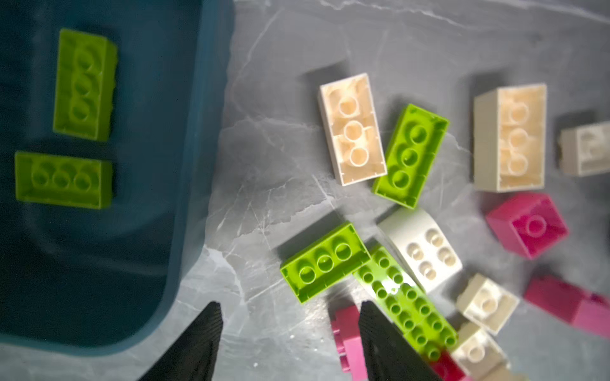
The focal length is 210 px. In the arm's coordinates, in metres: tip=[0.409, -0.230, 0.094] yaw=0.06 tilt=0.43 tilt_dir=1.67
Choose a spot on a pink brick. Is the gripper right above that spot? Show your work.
Pink brick: pixel (526, 223)
Spot straight below the gripper: (293, 261)
Error right in the picture ≈ 0.162 m
Error up in the picture ≈ 0.029 m
Picture right, in the arm's axes = (cos(yaw), sin(yaw)) = (cos(0.06), sin(0.06)) = (0.998, 0.060)
Picture up, in the arm's axes = (-sin(yaw), cos(yaw)) = (-0.060, 0.998)
Move = error right * picture right + error up * picture up = 0.162 * (0.998, 0.060) + 0.029 * (-0.060, 0.998) = (0.160, 0.039) m
Target = tip + move = (0.409, -0.230) + (0.160, 0.039) = (0.569, -0.191) m
Distance to move = sqrt(0.160^2 + 0.039^2) = 0.165 m
Lined up (within 0.02 m)? 0.165 >= 0.02, so no
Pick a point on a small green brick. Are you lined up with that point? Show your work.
Small green brick: pixel (331, 258)
Spot straight below the gripper: (293, 261)
Error right in the picture ≈ 0.028 m
Error up in the picture ≈ 0.001 m
Picture right, in the arm's axes = (cos(yaw), sin(yaw)) = (cos(0.06), sin(0.06)) = (0.998, 0.060)
Picture up, in the arm's axes = (-sin(yaw), cos(yaw)) = (-0.060, 0.998)
Move = error right * picture right + error up * picture up = 0.028 * (0.998, 0.060) + 0.001 * (-0.060, 0.998) = (0.028, 0.003) m
Target = tip + move = (0.409, -0.230) + (0.028, 0.003) = (0.437, -0.227) m
Distance to move = sqrt(0.028^2 + 0.003^2) = 0.028 m
Lined up (within 0.02 m)? 0.028 >= 0.02, so no
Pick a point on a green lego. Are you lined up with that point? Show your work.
Green lego: pixel (420, 130)
Spot straight below the gripper: (293, 261)
Error right in the picture ≈ 0.093 m
Error up in the picture ≈ 0.092 m
Picture right, in the arm's axes = (cos(yaw), sin(yaw)) = (cos(0.06), sin(0.06)) = (0.998, 0.060)
Picture up, in the arm's axes = (-sin(yaw), cos(yaw)) = (-0.060, 0.998)
Move = error right * picture right + error up * picture up = 0.093 * (0.998, 0.060) + 0.092 * (-0.060, 0.998) = (0.087, 0.097) m
Target = tip + move = (0.409, -0.230) + (0.087, 0.097) = (0.496, -0.133) m
Distance to move = sqrt(0.087^2 + 0.097^2) = 0.130 m
Lined up (within 0.02 m)? 0.130 >= 0.02, so no
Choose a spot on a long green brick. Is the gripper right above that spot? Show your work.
Long green brick: pixel (430, 335)
Spot straight below the gripper: (293, 261)
Error right in the picture ≈ 0.110 m
Error up in the picture ≈ -0.059 m
Picture right, in the arm's axes = (cos(yaw), sin(yaw)) = (cos(0.06), sin(0.06)) = (0.998, 0.060)
Picture up, in the arm's axes = (-sin(yaw), cos(yaw)) = (-0.060, 0.998)
Move = error right * picture right + error up * picture up = 0.110 * (0.998, 0.060) + (-0.059) * (-0.060, 0.998) = (0.113, -0.052) m
Target = tip + move = (0.409, -0.230) + (0.113, -0.052) = (0.522, -0.282) m
Distance to move = sqrt(0.113^2 + (-0.052)^2) = 0.124 m
Lined up (within 0.02 m)? 0.124 >= 0.02, so no
